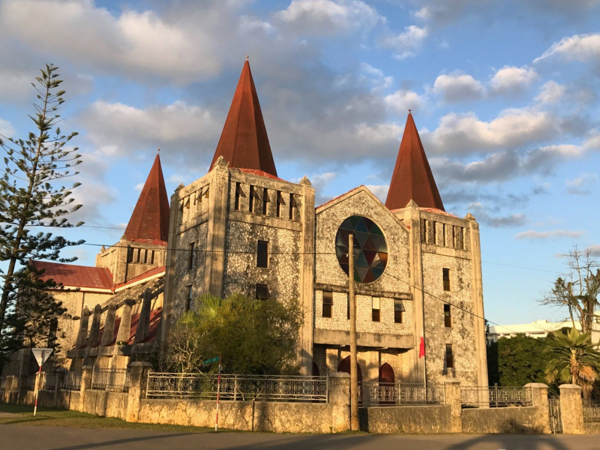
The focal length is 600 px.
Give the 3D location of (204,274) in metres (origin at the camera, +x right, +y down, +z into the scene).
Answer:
(-4.25, 2.22, 27.00)

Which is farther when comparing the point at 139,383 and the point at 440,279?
the point at 440,279

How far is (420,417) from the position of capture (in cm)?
2112

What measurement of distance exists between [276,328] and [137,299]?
1586 cm

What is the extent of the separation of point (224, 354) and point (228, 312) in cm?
163

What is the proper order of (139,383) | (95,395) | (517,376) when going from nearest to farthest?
1. (139,383)
2. (95,395)
3. (517,376)

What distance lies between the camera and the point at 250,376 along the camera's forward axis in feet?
62.4

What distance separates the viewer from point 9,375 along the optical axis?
1458 inches

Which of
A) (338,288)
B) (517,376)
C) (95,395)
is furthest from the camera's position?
(517,376)

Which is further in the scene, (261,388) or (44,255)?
(44,255)

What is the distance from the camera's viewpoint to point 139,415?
18.4m

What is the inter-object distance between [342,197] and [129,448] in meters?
20.9

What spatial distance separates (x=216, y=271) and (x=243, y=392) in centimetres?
814

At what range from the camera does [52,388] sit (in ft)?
90.1

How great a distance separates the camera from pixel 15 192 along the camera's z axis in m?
31.4

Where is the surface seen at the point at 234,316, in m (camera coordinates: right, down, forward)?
(-2.34, 3.26, 21.66)

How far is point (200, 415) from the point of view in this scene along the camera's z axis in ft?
59.6

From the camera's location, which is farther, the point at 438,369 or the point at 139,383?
the point at 438,369

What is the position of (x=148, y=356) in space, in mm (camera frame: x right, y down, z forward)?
(-7082, 6141, 28281)

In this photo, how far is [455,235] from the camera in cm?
3575

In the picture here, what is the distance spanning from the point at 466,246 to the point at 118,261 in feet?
86.4

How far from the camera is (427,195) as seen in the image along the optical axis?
36.9 m

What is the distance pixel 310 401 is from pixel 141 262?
31195mm
